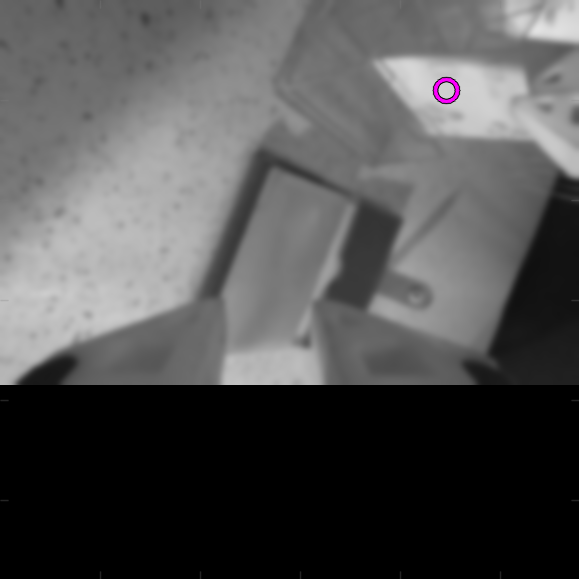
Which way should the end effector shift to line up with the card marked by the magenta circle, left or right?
right

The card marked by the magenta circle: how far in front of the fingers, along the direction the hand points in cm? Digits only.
10.1

